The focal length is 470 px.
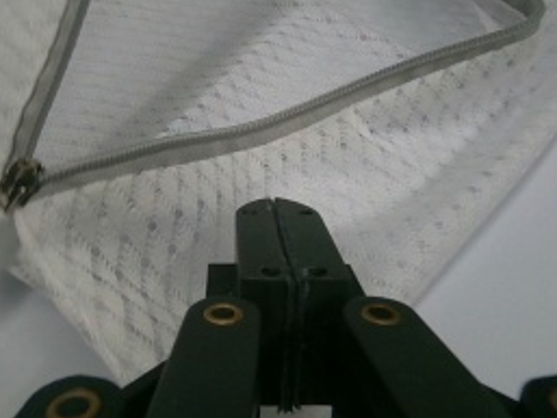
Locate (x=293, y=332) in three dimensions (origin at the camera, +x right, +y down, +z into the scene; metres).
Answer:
(0.002, 0.020, 0.077)

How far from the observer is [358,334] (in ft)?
0.219

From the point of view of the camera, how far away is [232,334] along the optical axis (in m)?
0.065

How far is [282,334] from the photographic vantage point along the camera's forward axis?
77 mm

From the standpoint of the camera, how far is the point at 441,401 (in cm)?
5.5

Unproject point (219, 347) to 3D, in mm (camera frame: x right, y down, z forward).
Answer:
(-8, 19, 62)

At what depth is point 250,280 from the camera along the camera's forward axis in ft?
0.250

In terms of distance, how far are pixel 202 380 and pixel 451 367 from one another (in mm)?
31

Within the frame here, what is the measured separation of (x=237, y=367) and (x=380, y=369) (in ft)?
0.059

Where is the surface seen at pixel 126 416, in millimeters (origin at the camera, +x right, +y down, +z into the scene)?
(-18, 25, 54)

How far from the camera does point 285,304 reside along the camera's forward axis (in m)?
0.076

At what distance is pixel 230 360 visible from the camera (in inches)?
2.36

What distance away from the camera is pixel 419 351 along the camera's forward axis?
6.4cm

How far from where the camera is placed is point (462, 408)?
5.5cm
